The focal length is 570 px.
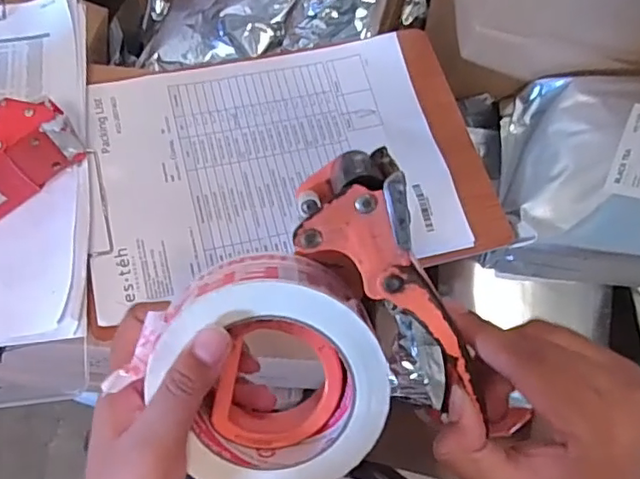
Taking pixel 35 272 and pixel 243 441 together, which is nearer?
pixel 243 441

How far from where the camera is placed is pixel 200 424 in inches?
10.54

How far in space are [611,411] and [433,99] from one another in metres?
0.34

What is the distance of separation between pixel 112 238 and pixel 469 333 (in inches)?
11.54

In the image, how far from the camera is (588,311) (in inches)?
22.33

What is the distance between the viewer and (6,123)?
39.0cm

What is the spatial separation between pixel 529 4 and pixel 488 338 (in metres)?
0.32

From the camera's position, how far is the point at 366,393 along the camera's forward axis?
10.25 inches

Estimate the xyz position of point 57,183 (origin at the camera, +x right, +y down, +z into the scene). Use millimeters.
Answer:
(-205, -44, 438)

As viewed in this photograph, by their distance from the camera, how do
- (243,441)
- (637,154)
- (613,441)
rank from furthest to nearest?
(637,154) > (243,441) > (613,441)

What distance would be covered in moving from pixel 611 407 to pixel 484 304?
0.55m

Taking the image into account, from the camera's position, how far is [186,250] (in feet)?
1.44

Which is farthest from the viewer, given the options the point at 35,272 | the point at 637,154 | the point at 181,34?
the point at 181,34

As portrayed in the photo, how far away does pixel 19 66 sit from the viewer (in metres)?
0.47

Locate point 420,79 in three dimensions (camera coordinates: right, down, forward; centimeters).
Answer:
(8.9, -14.2, 52.2)

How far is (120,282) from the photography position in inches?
16.60

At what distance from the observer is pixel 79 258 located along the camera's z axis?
416 mm

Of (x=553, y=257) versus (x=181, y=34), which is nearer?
(x=553, y=257)

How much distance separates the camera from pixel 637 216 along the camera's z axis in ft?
1.45

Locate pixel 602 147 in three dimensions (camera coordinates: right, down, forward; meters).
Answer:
(0.225, -0.073, 0.474)

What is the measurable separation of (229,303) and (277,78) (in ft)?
1.03

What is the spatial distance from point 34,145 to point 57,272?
0.303 ft

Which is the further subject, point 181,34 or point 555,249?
point 181,34
